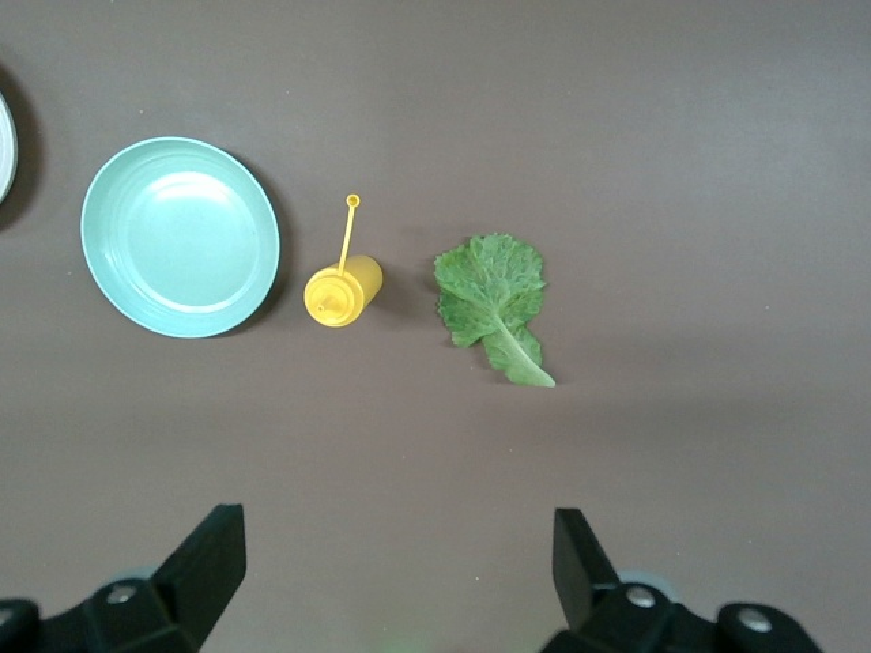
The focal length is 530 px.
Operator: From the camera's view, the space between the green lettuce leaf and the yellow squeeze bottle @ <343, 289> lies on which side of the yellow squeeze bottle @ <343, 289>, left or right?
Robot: right
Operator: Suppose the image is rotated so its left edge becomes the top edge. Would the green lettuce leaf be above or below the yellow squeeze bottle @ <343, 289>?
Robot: below
